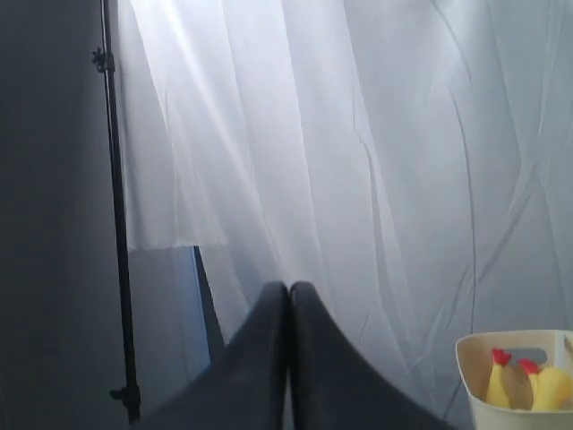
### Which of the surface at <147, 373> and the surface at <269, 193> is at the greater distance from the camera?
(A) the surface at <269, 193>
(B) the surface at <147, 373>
B

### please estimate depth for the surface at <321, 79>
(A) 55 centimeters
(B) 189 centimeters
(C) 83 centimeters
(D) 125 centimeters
C

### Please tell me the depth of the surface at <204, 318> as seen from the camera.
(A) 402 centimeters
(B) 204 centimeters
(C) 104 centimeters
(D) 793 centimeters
C

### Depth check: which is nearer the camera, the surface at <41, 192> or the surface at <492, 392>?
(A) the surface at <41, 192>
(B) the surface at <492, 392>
B

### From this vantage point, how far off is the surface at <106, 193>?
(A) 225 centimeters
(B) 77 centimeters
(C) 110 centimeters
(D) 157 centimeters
C

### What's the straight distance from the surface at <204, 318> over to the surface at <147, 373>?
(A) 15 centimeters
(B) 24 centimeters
B

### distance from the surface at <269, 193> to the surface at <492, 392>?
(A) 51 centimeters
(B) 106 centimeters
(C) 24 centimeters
A

